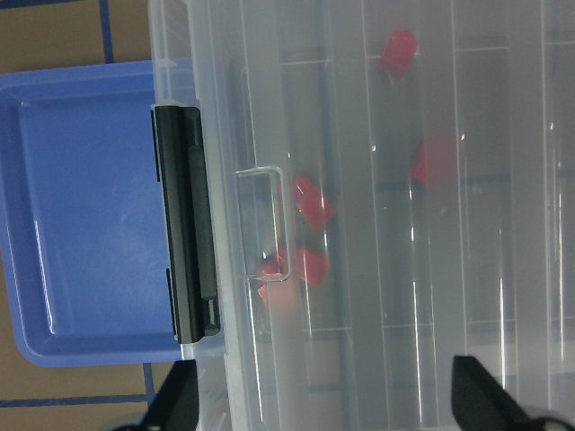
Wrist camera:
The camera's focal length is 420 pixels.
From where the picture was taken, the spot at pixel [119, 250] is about 49 centimetres away.
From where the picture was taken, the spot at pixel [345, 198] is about 30 centimetres away.
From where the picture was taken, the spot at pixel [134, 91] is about 46 centimetres away.
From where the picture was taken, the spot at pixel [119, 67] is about 44 centimetres away.
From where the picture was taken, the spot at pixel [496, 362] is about 30 centimetres away.
